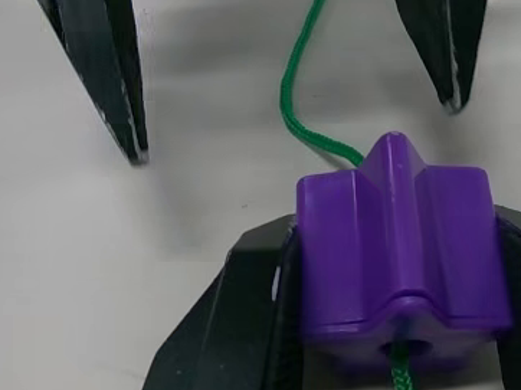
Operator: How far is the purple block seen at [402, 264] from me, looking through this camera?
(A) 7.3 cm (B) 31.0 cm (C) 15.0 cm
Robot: A
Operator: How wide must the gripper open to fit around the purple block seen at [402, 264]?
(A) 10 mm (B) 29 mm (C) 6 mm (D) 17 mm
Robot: B
